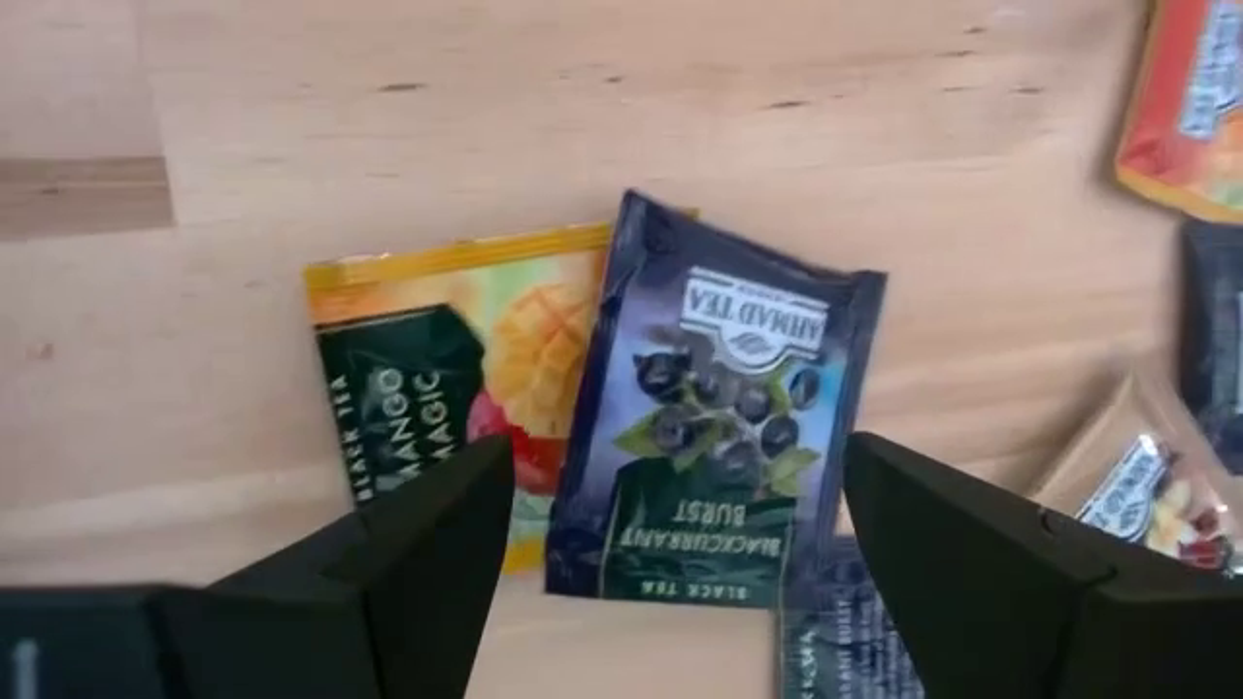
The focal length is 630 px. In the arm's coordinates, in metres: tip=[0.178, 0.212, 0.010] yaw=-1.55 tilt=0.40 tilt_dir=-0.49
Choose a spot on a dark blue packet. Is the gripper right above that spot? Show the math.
Dark blue packet: at (707, 420)
Spot straight below the gripper: (661, 451)
Error right in the image: about 0.009 m
Error up in the image: about 0.006 m
Image right, in the arm's axes = (cos(yaw), sin(yaw)) = (cos(-1.55), sin(-1.55)) = (0.021, -1.000)
Image up, in the arm's axes = (-sin(yaw), cos(yaw)) = (1.000, 0.021)
Move = error right * image right + error up * image up = 0.009 * (0.021, -1.000) + 0.006 * (1.000, 0.021) = (0.006, -0.009) m
Goal = tip + move = (0.178, 0.212) + (0.006, -0.009) = (0.184, 0.203) m
Distance to move = sqrt(0.006^2 + (-0.009)^2) = 0.011 m
Lined up (within 0.02 m)? 0.011 < 0.02, so yes
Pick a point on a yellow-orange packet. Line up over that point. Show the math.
Yellow-orange packet: at (418, 408)
Spot straight below the gripper: (661, 451)
Error right in the image: about -0.047 m
Error up in the image: about 0.009 m
Image right, in the arm's axes = (cos(yaw), sin(yaw)) = (cos(-1.55), sin(-1.55)) = (0.021, -1.000)
Image up, in the arm's axes = (-sin(yaw), cos(yaw)) = (1.000, 0.021)
Move = error right * image right + error up * image up = -0.047 * (0.021, -1.000) + 0.009 * (1.000, 0.021) = (0.008, 0.047) m
Goal = tip + move = (0.178, 0.212) + (0.008, 0.047) = (0.186, 0.259) m
Distance to move = sqrt(0.008^2 + 0.047^2) = 0.048 m
Already lined up (within 0.02 m)? 0.048 >= 0.02, so no
